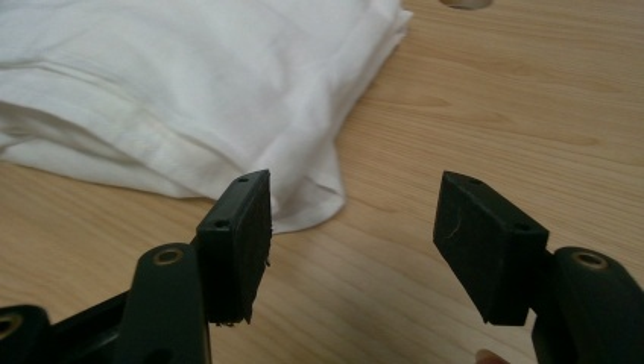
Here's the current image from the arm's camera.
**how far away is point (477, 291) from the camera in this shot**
8.0 cm

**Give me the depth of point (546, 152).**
18.6 cm

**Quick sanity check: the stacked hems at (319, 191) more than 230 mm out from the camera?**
nope

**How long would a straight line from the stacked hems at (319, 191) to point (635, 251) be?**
14.7 cm

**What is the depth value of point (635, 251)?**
14.7 cm

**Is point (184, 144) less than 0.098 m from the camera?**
nope

